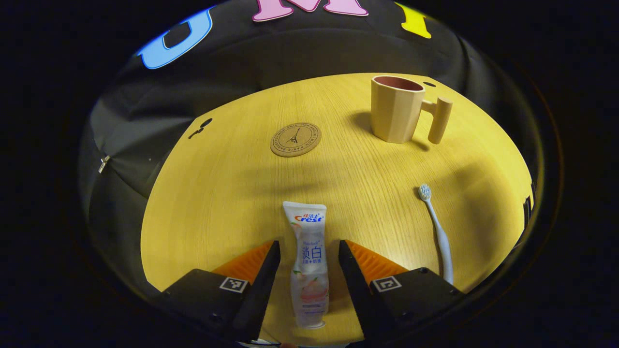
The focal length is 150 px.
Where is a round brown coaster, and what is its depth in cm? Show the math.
Location: (295, 139)
Opposite edges: (271, 147), (320, 131)
Size in the image = √((320 − 271)² + (147 − 131)²) = 52 px
Real size ≈ 9.4 cm
Depth = focal length × real size / size in the image = 150 × 9.4 / 52 = 27.1 cm
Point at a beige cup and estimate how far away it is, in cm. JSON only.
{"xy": [398, 103], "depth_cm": 15.4}
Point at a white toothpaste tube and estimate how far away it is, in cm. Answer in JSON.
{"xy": [306, 215], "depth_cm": 16.2}
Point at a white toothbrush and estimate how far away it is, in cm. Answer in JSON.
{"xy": [424, 189], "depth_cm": 15.2}
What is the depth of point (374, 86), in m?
0.17
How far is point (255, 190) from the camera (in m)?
0.22
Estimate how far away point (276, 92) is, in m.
0.45
